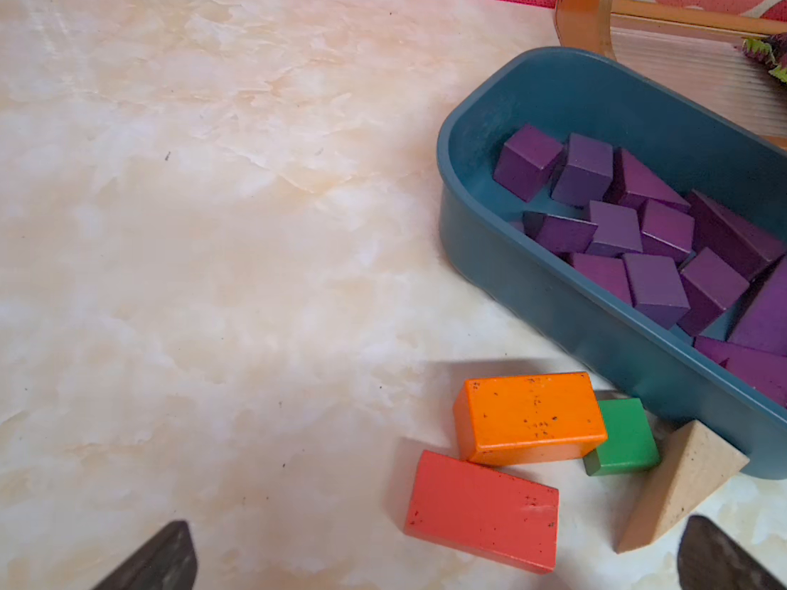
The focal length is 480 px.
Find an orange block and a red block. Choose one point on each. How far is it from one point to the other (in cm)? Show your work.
Orange block: at (522, 419), depth ≈ 20.2 cm
Red block: at (479, 511), depth ≈ 19.1 cm
Difference in the image plane ≈ 3.7 cm
Depth difference = 20.2 - 19.1 = 1.1 cm
Distance = √(difference in the image plane² + depth difference²) = √(3.7² + 1.1²) = 3.9 cm
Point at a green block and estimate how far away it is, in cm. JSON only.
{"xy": [626, 454], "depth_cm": 21.3}
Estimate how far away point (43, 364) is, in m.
0.212
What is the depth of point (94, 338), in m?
0.222
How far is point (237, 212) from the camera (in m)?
0.274
